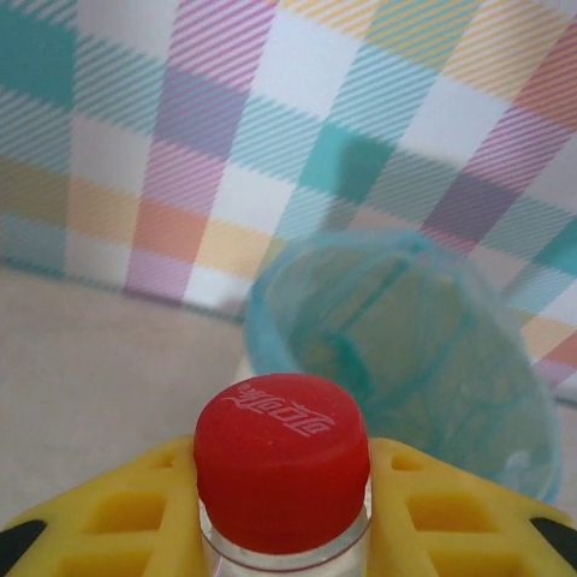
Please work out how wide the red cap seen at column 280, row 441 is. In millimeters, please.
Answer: 27 mm
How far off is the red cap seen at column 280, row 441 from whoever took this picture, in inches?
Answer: 2.8 in
